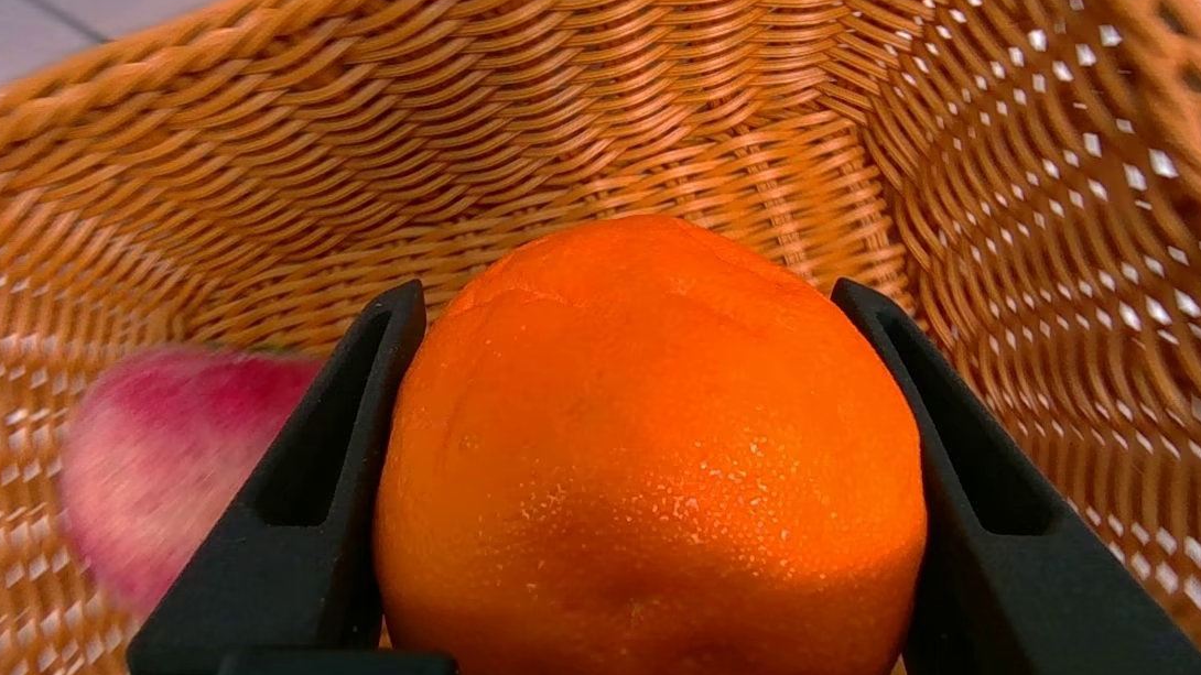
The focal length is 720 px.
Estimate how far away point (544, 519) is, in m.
0.073
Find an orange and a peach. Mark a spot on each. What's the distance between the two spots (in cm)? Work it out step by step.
Orange: at (649, 465), depth ≈ 7.2 cm
Peach: at (164, 455), depth ≈ 17.8 cm
Offset in the image plane ≈ 10.9 cm
Depth offset = 17.8 − 7.2 = 10.6 cm
Straight-line distance = √(offset in the image plane² + depth offset²) = √(10.9² + 10.6²) = 15.2 cm
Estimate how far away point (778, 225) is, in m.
0.226
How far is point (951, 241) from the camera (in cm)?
19.9
